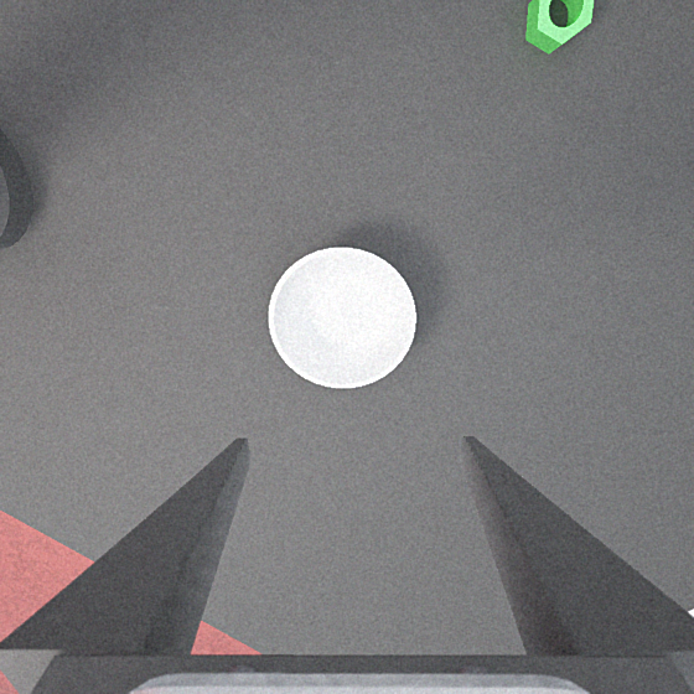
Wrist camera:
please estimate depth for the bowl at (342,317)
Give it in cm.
24.7
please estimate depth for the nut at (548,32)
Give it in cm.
17.9
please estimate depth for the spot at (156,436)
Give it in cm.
29.4
